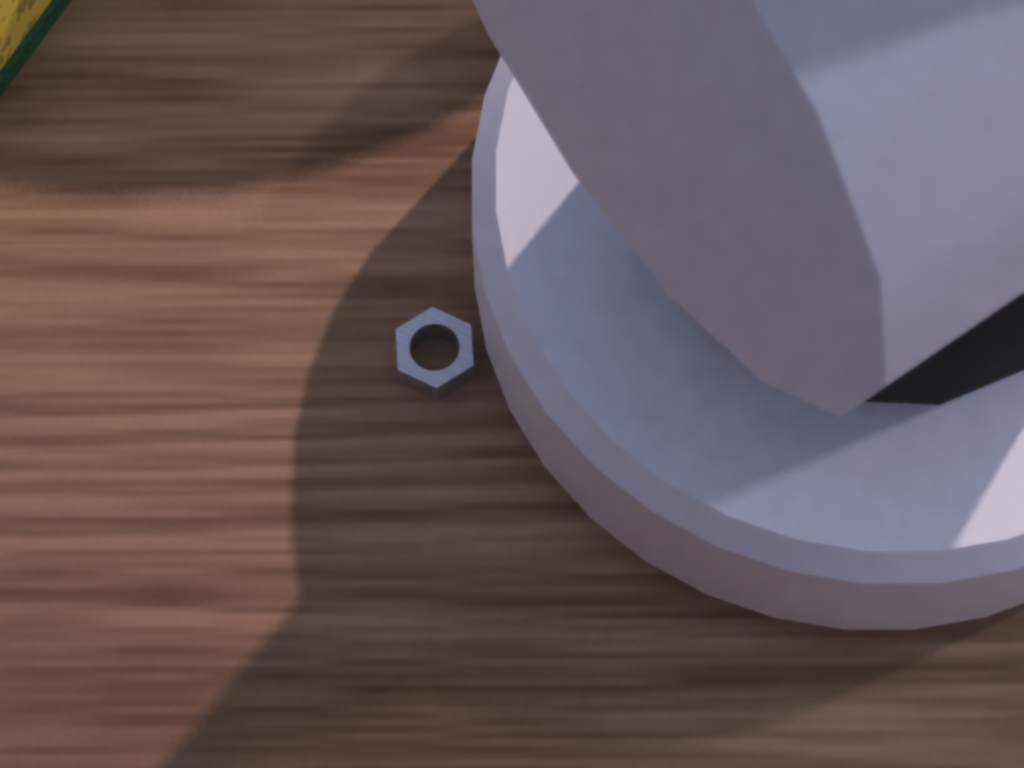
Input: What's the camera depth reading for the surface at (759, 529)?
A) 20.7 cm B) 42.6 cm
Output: B
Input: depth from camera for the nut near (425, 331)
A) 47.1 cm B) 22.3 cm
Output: A
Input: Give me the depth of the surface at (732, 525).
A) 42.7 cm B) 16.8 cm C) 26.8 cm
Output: A
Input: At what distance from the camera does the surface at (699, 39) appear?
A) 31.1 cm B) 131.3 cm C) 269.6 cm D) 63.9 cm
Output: A
